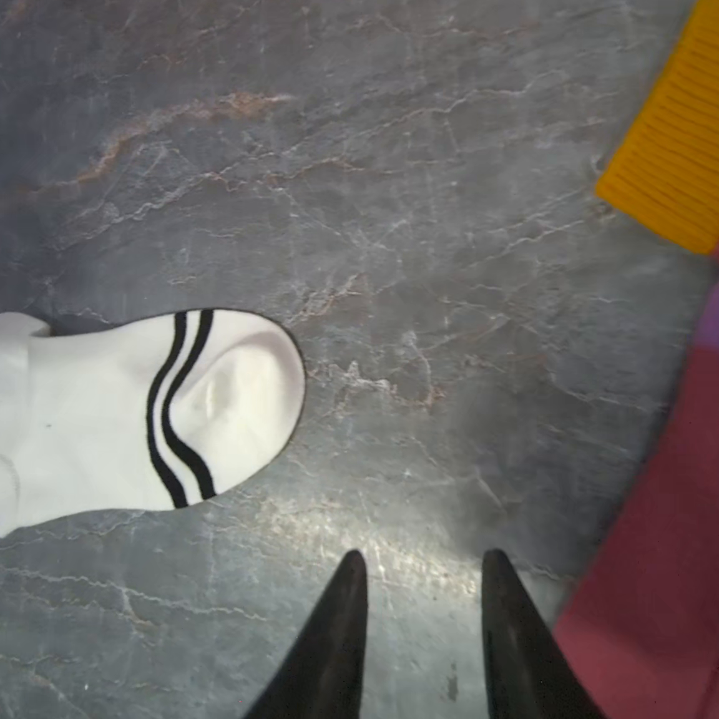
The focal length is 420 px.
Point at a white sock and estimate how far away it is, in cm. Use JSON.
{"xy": [140, 415], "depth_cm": 18.1}
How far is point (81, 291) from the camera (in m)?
0.201
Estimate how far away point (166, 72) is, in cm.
19.8
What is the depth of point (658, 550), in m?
0.128
